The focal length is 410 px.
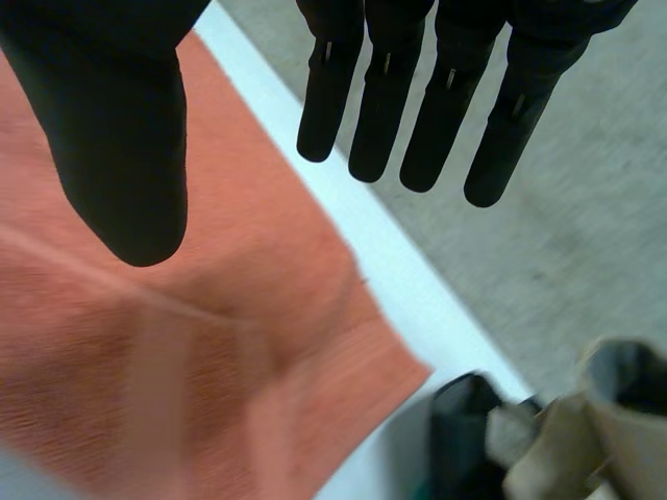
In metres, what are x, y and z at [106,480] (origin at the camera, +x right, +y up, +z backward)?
(-0.093, -0.098, -0.170)

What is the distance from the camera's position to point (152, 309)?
22.8cm

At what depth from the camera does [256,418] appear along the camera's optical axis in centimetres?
22.9

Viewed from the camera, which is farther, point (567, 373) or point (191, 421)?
point (567, 373)

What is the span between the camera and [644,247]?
17.78 inches

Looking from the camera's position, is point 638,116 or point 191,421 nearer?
point 191,421

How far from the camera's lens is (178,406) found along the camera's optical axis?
206 millimetres

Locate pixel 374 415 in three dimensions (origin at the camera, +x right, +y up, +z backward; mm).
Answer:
(31, -118, -288)

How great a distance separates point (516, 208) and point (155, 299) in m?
0.43

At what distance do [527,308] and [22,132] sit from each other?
534 mm

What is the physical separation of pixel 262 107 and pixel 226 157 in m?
0.17

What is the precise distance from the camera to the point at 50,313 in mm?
195

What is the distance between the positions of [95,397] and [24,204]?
0.364 ft

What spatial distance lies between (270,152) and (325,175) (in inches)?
3.61

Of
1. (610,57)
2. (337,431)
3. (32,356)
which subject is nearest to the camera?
(32,356)

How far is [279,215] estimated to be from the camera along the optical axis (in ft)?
1.15

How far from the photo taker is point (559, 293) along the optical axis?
0.50 m

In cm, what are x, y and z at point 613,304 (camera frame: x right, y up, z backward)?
(33.3, -6.8, -47.7)

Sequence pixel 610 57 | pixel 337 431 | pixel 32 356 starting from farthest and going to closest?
pixel 610 57 > pixel 337 431 > pixel 32 356

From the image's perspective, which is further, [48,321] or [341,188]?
[341,188]

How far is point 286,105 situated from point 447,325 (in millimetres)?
340

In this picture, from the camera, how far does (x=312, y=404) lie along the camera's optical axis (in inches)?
10.18

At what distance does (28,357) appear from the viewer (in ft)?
0.59
